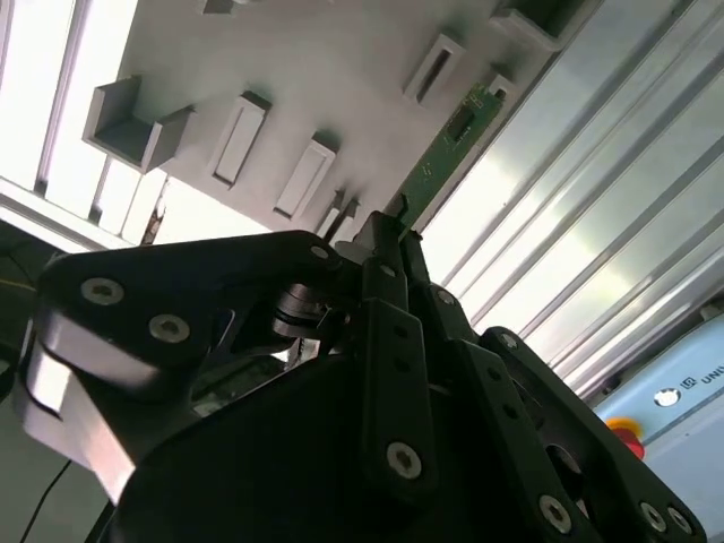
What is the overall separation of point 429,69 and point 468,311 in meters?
0.181

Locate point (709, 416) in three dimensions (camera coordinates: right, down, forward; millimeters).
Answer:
(261, 111, 331)

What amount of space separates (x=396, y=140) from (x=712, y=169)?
19.5 cm

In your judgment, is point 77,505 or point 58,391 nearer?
point 58,391

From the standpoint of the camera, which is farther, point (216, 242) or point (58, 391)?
point (216, 242)

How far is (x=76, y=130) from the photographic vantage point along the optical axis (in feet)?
0.953

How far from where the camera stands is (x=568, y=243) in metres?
0.304

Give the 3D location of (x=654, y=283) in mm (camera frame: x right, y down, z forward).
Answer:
(208, 11, 314)

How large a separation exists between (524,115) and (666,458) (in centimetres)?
30.3

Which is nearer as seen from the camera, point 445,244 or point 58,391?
point 58,391

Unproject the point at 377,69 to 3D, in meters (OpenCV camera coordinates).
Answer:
(0.009, -0.112, 0.251)

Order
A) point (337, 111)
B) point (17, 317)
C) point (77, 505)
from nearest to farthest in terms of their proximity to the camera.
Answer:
point (337, 111) → point (17, 317) → point (77, 505)

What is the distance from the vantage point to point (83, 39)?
261 mm

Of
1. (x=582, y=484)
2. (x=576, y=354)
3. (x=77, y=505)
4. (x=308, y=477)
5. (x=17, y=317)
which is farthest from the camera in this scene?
(x=77, y=505)

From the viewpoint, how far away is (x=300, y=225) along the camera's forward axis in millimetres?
297

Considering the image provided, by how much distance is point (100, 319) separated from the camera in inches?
2.74

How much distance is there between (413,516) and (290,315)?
0.202 ft

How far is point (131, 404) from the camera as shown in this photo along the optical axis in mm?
70

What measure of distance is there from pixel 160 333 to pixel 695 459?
441mm

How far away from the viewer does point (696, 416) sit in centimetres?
33.1

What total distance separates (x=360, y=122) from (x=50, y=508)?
1.890 meters

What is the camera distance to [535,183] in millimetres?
285

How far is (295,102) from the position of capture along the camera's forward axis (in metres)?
0.263
